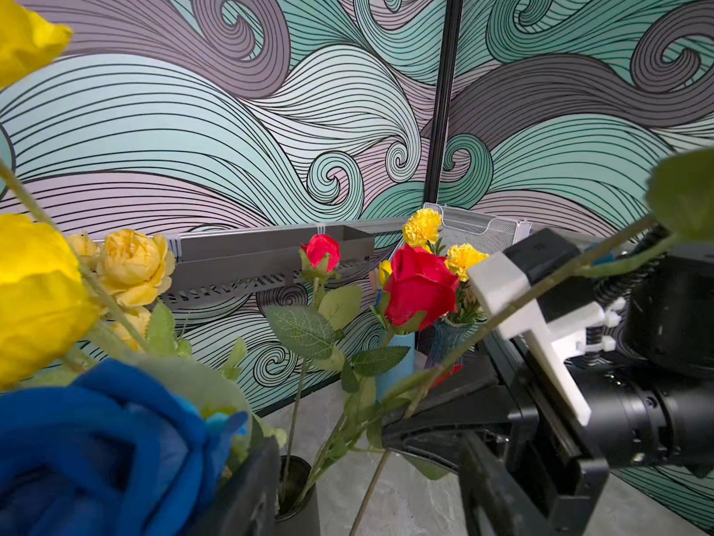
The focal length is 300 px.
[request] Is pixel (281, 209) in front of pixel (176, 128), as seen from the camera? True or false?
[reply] False
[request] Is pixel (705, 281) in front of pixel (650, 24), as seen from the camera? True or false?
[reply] True
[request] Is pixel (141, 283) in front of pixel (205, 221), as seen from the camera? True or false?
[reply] True
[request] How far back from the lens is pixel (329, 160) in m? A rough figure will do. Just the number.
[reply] 0.66
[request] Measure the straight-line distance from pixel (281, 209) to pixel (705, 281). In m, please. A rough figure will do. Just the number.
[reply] 0.59
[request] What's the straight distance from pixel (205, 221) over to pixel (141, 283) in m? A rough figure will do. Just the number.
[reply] 0.33
